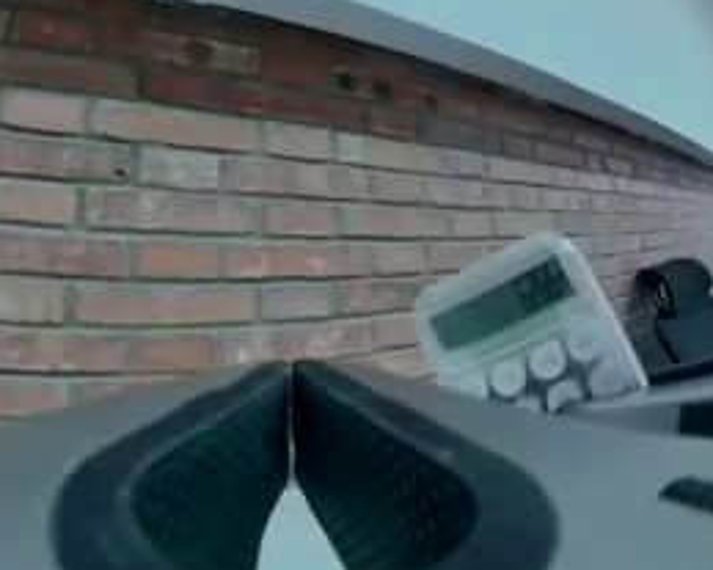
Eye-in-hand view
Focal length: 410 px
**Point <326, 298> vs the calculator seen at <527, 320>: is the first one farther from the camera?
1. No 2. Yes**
2

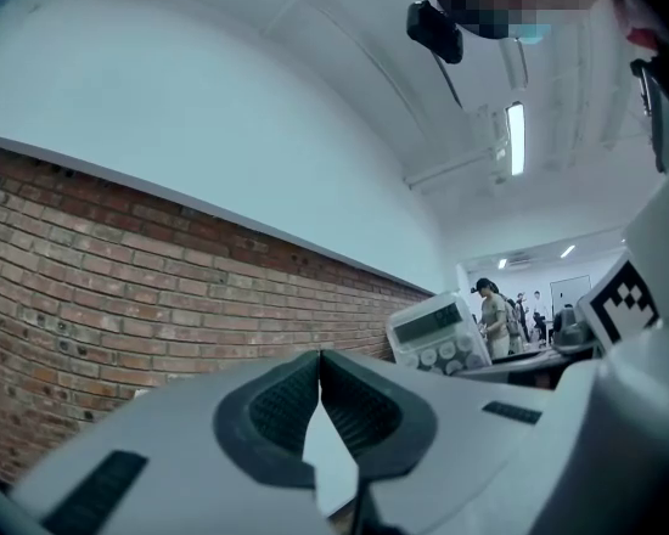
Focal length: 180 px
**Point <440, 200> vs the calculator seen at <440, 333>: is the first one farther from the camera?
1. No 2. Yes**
2

